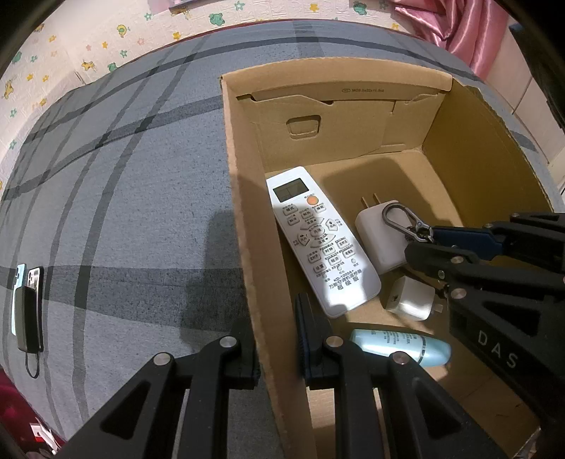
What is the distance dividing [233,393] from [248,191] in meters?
0.150

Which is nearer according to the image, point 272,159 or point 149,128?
point 272,159

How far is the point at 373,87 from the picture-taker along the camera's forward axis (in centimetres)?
13.3

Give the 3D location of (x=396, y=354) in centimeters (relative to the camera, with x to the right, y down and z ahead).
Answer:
(4.4, 4.1, 6.5)

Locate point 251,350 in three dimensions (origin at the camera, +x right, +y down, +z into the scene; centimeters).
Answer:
(-1.0, 4.0, 7.5)

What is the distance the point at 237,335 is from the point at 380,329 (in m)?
0.123

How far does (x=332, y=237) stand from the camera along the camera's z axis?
160 millimetres

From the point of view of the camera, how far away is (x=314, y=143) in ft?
0.623

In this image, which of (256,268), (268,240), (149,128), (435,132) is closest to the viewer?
(256,268)

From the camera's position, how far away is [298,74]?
12.3 centimetres

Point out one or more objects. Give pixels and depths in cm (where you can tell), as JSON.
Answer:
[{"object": "large white charger", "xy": [378, 240], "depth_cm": 15.3}, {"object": "open cardboard box", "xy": [244, 197], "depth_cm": 8.2}, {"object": "carabiner", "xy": [399, 219], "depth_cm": 15.5}, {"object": "light blue tube", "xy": [403, 346]}, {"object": "white remote", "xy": [317, 236], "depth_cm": 16.3}, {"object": "small white plug", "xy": [409, 298], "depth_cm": 13.1}]

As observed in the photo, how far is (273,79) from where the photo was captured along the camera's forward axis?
124mm

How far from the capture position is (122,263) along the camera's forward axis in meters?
0.191

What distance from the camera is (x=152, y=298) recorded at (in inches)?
6.92

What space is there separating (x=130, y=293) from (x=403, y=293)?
0.242 meters

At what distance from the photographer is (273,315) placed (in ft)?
0.241

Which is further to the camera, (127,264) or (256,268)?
(127,264)

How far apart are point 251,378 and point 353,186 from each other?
7.38 inches
